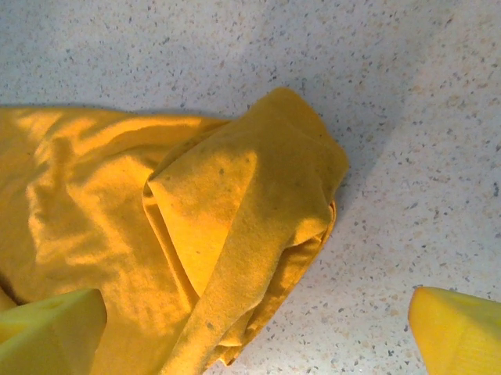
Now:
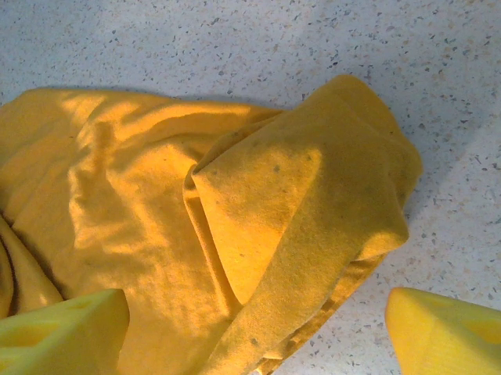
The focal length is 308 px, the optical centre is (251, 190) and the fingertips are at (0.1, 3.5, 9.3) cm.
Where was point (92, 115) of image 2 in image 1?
[49, 131]
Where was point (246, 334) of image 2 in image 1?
[202, 320]
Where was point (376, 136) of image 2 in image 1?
[306, 139]
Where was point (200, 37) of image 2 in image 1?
[152, 56]
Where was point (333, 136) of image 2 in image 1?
[268, 140]
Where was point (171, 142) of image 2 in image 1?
[128, 154]
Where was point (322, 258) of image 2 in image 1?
[262, 244]
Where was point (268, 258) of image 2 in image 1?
[219, 251]
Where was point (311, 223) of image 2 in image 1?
[251, 216]
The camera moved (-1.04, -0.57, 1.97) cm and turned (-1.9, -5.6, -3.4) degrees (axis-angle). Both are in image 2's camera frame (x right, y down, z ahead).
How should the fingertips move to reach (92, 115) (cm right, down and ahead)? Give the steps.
Same point in image 1: (49, 131)
Lens distortion: small
With the camera's turn undone = (49, 131) rotated by (1.9, 5.6, 3.4) degrees = (92, 113)
Shift in y = 113 - 115 = -2 px, too small to triangulate
Depth ≈ 26.4 cm
Right of the camera ≈ -13.8 cm
Down from the camera ≈ -6.6 cm
From the fingertips = (right, down, depth) - fingertips = (-13.8, -6.6, 26.4) - (0.1, 3.5, 9.3) = (-13.9, -10.1, 17.1) cm
Is that point where the fingertips would close? no
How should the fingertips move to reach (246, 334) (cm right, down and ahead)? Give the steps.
Same point in image 1: (202, 320)
Lens distortion: small
With the camera's turn undone = (202, 320) rotated by (1.9, 5.6, 3.4) degrees = (226, 305)
Shift in y = 305 - 334 = -29 px
Pixels from centre = 305 - 190 = 115 px
Depth = (focal length × move down - pixels from centre × move ahead) / shift = (308 × (-0.57) - 115 × 1.97) / (-29) = (-175.56 - 226.55) / (-29) = -402.11 / (-29) = 13.9 cm
Right of the camera = (x - centre x) × depth / focal length = (246 - 251) × 13.9 / 308 = -0.2 cm
Down from the camera = (y - centre y) × depth / focal length = (334 - 190) × 13.9 / 308 = 6.5 cm
From the fingertips = (right, down, depth) - fingertips = (-0.2, 6.5, 13.9) - (0.1, 3.5, 9.3) = (-0.3, 3.0, 4.6) cm
Is that point where the fingertips would close? no
